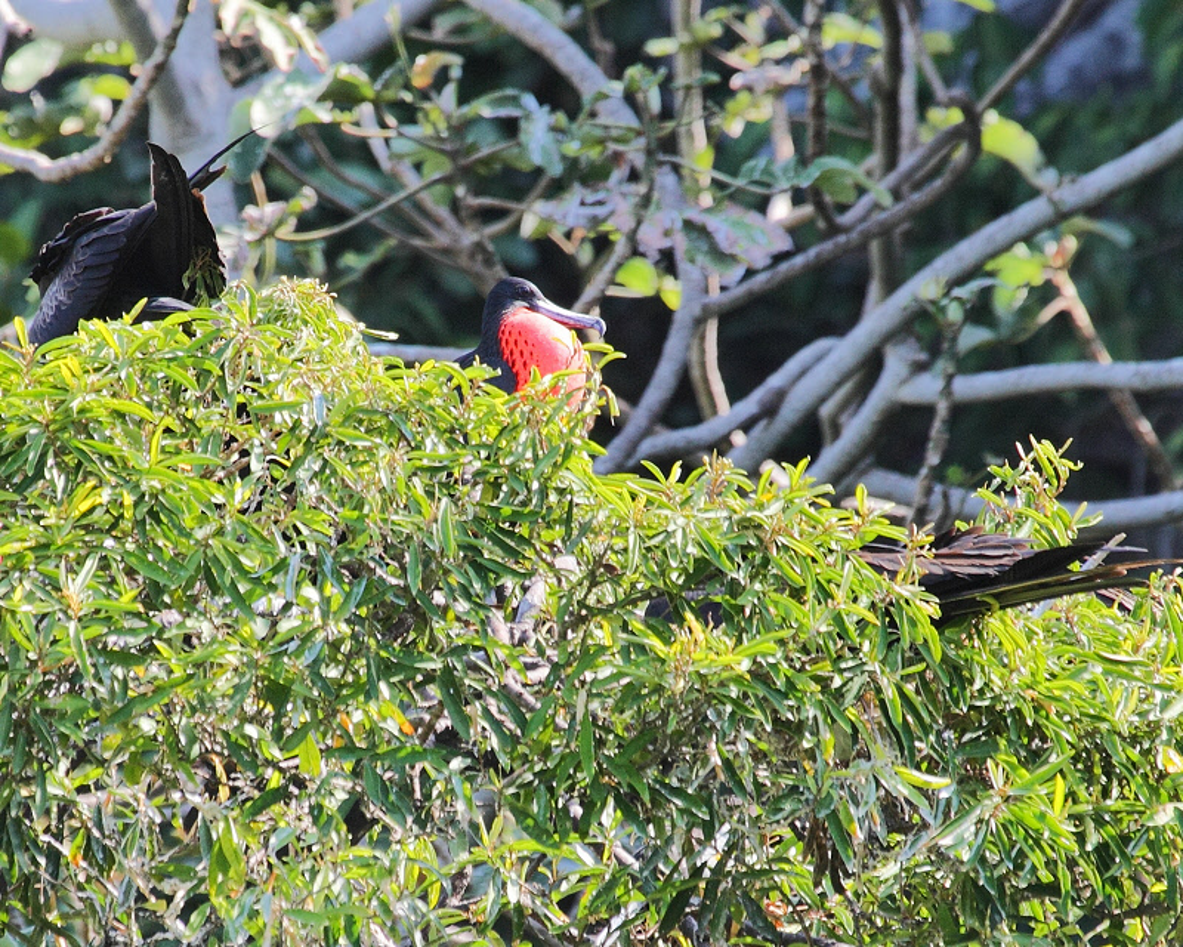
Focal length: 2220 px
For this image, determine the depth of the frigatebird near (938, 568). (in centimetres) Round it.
276cm
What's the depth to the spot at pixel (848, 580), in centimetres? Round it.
270cm
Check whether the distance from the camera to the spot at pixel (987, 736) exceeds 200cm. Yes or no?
Yes
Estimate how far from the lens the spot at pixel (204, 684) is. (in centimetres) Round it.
256cm
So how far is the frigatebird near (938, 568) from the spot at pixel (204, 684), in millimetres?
907mm
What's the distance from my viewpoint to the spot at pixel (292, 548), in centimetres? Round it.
269cm
